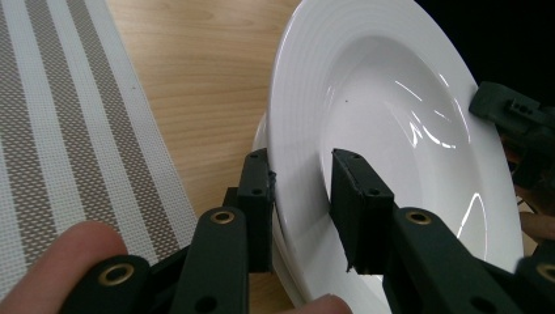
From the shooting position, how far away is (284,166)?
0.088 meters

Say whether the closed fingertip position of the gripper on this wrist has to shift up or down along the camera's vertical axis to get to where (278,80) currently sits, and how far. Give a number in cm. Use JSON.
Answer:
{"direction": "up", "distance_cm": 3.2}

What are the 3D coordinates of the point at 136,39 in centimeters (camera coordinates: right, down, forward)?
(-10.4, -8.6, 20.7)

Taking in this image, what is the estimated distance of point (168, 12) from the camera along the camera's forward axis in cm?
24.4

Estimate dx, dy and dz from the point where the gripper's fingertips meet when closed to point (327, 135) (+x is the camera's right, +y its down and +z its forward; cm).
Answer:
(1.4, -1.8, 2.2)

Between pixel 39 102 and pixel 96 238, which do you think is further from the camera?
pixel 39 102

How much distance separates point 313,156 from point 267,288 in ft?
0.306

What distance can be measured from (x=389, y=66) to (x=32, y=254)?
20.6 cm

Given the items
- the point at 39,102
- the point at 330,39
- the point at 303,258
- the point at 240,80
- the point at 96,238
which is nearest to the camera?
the point at 96,238

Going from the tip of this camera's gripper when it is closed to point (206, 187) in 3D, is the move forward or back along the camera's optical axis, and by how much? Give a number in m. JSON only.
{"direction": "forward", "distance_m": 0.056}

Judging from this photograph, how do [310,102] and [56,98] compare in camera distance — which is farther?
[56,98]

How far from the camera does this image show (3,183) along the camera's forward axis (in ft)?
0.398

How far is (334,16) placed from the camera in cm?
12.4

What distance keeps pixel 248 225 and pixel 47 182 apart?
0.368ft

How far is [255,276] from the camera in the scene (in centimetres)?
15.5

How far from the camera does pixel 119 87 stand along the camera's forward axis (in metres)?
0.178

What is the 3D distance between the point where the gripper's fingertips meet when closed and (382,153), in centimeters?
8.5

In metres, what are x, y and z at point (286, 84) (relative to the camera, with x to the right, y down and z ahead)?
(0.003, -0.024, 0.092)

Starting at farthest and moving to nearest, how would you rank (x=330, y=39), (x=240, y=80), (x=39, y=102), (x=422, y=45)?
(x=240, y=80) > (x=422, y=45) > (x=39, y=102) > (x=330, y=39)

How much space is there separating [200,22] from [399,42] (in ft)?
0.583

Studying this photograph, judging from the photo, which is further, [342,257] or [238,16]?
[238,16]

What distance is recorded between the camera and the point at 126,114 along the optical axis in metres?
0.170

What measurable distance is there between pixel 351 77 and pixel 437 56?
74mm

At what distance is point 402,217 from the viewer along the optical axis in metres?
0.068

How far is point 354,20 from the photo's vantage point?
0.139m

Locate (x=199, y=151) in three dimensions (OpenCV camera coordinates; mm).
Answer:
(-50, -4, 182)
